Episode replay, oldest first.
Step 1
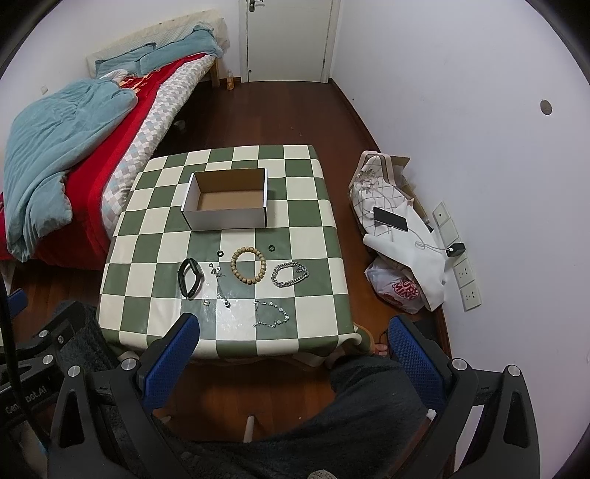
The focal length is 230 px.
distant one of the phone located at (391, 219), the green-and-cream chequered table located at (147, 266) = phone
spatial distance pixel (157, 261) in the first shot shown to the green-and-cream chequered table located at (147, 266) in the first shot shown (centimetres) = 2.8
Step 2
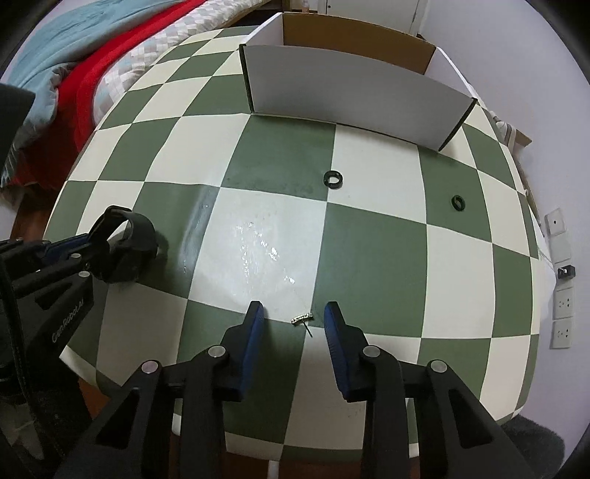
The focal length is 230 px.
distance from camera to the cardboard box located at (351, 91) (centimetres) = 13.5
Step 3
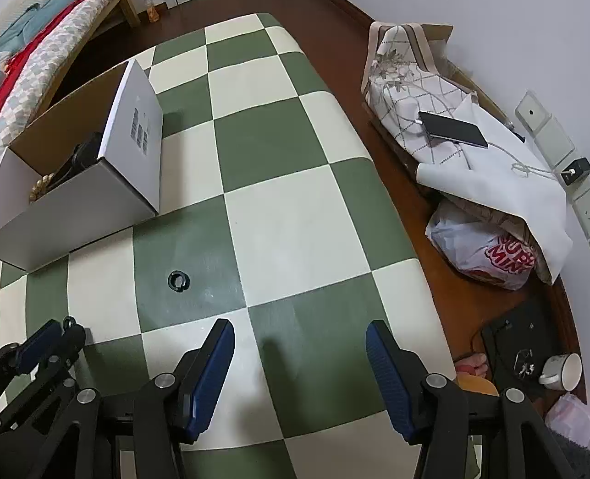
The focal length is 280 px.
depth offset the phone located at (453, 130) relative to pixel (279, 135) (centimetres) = 28.2
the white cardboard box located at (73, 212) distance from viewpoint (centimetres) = 14.8
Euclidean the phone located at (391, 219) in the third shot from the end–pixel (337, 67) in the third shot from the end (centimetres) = 185.4
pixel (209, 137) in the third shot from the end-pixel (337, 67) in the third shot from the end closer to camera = pixel (209, 137) in the third shot from the end
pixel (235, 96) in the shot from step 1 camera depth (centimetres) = 170.8
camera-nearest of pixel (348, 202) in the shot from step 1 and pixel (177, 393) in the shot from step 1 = pixel (177, 393) in the shot from step 1
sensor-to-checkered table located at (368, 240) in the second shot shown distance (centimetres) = 14.1
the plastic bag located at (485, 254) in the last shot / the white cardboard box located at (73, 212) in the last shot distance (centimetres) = 61.0
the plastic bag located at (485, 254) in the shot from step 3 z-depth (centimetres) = 46.1
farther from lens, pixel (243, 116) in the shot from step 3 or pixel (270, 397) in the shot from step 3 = pixel (243, 116) in the shot from step 3
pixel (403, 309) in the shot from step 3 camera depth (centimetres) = 15.0
